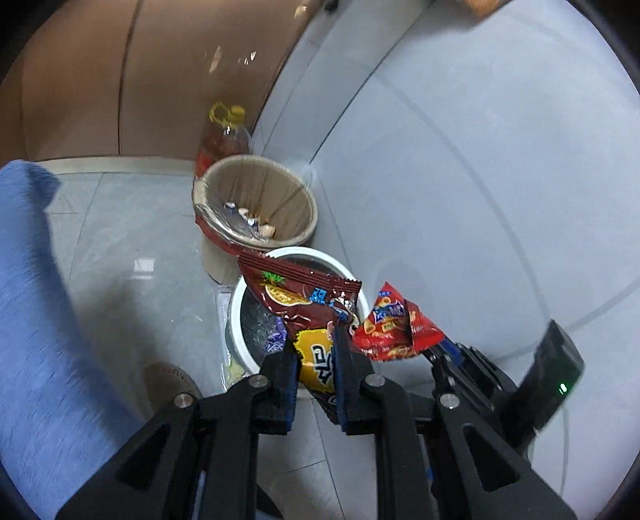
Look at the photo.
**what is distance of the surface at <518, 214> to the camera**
It's 21.0 cm away.

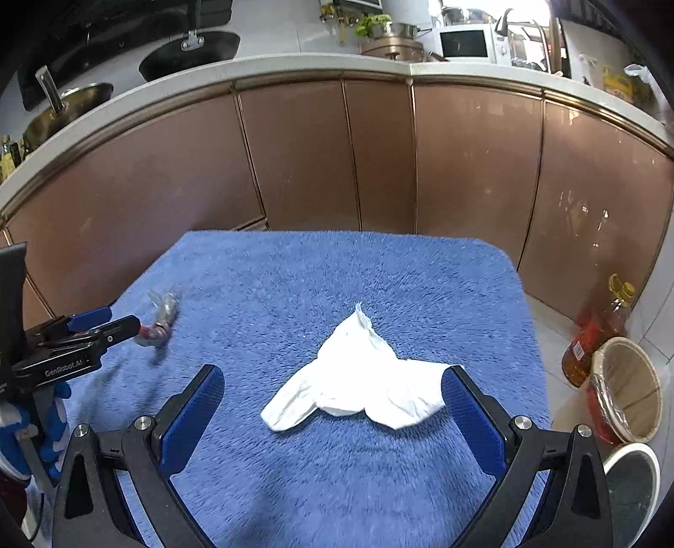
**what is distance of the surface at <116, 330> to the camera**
It's 16.0 cm away.

